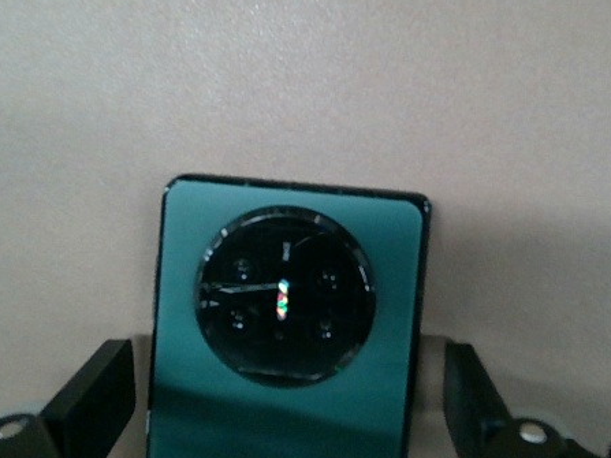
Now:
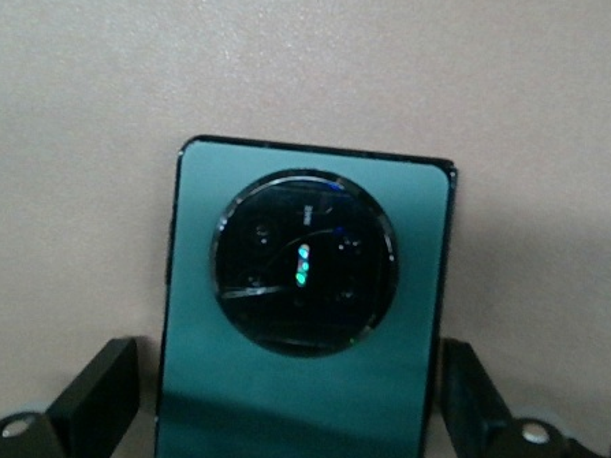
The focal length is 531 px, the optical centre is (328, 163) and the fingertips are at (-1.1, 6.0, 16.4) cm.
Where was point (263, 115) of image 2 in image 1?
[245, 152]
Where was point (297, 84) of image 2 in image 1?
[277, 121]
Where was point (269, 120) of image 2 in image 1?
[251, 157]
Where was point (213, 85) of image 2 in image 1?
[197, 124]
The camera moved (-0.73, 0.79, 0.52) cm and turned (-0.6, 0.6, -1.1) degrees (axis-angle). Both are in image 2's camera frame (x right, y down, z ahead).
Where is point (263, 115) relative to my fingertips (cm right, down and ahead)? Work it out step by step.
In image 1: (245, 152)
Lens distortion: small
Without the rotation = (245, 152) rotated by (0.6, -0.6, 1.1) degrees = (240, 145)
Disparity in y = 145 - 115 = 30 px
Pixels from centre = 145 - 163 = -18 px
Depth = (focal length * move down - pixels from centre * move ahead) / disparity = (531 * 0.79 - (-18) * 0.52) / 30 = (419.49 - (-9.36)) / 30 = 428.85 / 30 = 14.3 cm
Right of the camera = (x - centre x) * depth / focal length = (263 - 328) * 14.3 / 531 = -1.8 cm
Down from the camera = (y - centre y) * depth / focal length = (115 - 163) * 14.3 / 531 = -1.3 cm
From the fingertips = (right, down, depth) - fingertips = (-1.8, -1.3, 14.3) - (-1.1, 6.0, 16.4) = (-0.7, -7.3, -2.1) cm
Would the fingertips close on that exact spot? no
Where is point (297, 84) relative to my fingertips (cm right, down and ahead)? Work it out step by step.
In image 1: (277, 121)
Lens distortion: small
Without the rotation = (277, 121) rotated by (0.6, -0.6, 1.1) degrees = (272, 114)
Disparity in y = 114 - 84 = 30 px
Pixels from centre = 114 - 163 = -49 px
Depth = (focal length * move down - pixels from centre * move ahead) / disparity = (531 * 0.79 - (-49) * 0.52) / 30 = (419.49 - (-25.48)) / 30 = 444.97 / 30 = 14.8 cm
Right of the camera = (x - centre x) * depth / focal length = (297 - 328) * 14.8 / 531 = -0.9 cm
Down from the camera = (y - centre y) * depth / focal length = (84 - 163) * 14.8 / 531 = -2.2 cm
From the fingertips = (right, down, depth) - fingertips = (-0.9, -2.2, 14.8) - (-1.1, 6.0, 16.4) = (0.2, -8.2, -1.6) cm
Would the fingertips close on that exact spot? no
